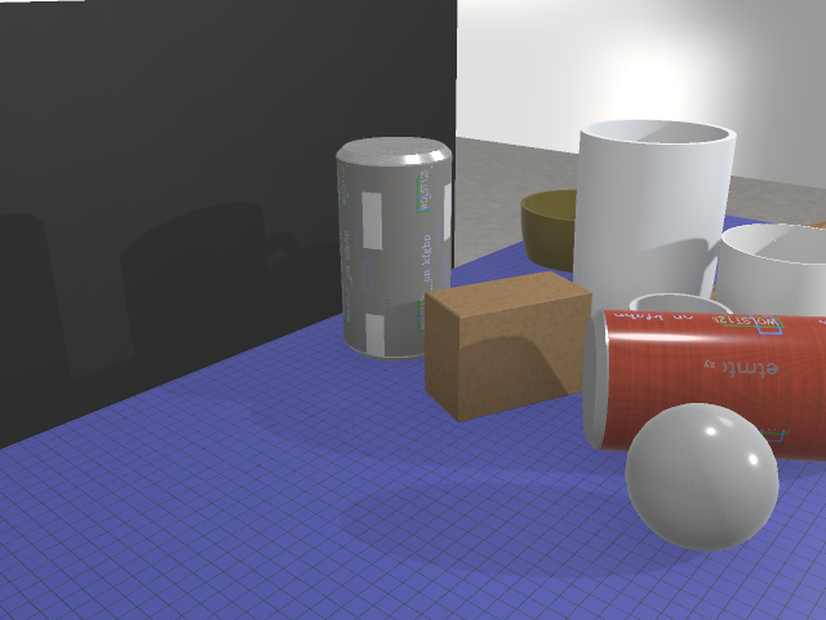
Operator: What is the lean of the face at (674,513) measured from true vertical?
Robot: 2 degrees.
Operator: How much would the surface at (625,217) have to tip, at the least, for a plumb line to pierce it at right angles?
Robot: 89 degrees.
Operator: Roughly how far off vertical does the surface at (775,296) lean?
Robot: 2 degrees.
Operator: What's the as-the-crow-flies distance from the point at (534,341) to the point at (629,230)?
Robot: 0.127 m.
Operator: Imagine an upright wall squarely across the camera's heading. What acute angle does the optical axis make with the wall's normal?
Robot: 22 degrees.
